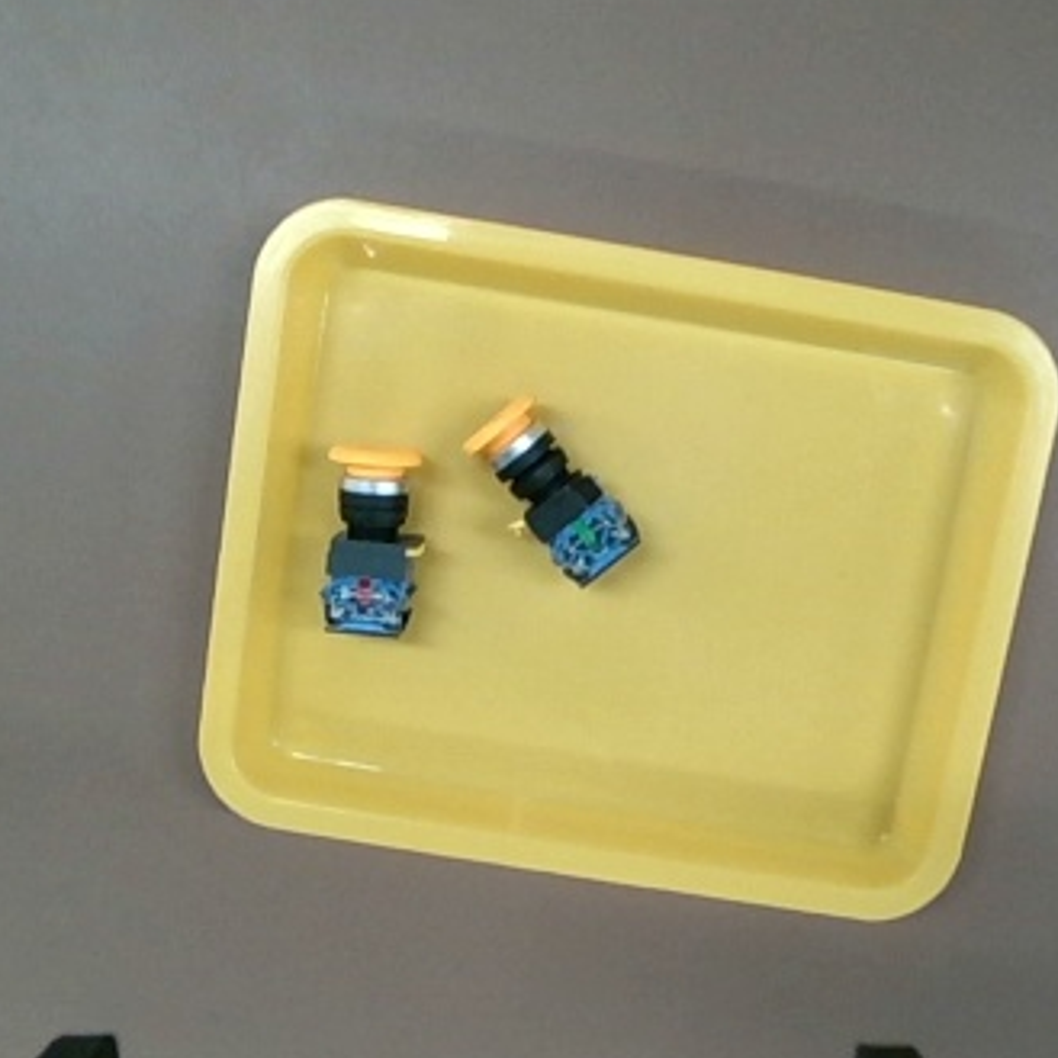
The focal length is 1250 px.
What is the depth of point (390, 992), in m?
0.579
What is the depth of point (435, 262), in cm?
50.8
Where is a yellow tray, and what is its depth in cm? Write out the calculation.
Pixel: (744, 721)
Endpoints: (229, 501), (1008, 624)
Size in pixels = √((1008 − 229)² + (624 − 501)²) = 789 px
Actual size ≈ 32.8 cm
Distance = focal length × actual size ÷ size in pixels = 1250 × 32.8 ÷ 789 = 52.0 cm
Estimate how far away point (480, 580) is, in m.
0.546
